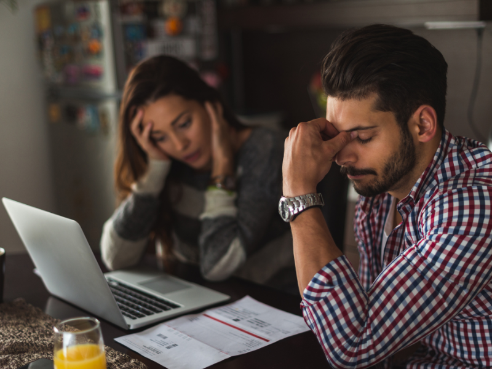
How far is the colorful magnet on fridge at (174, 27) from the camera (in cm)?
275.2
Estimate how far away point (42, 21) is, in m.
2.96
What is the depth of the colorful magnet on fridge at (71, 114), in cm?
296.7
